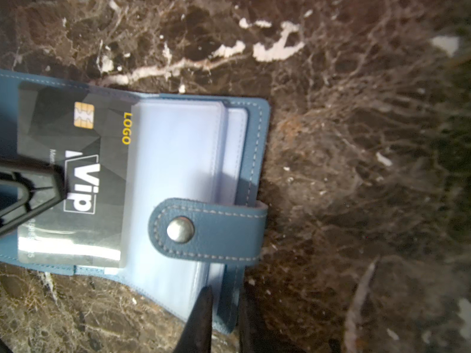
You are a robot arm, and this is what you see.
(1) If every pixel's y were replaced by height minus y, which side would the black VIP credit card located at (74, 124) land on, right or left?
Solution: Left.
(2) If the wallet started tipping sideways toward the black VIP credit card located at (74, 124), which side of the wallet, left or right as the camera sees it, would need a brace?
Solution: Left.
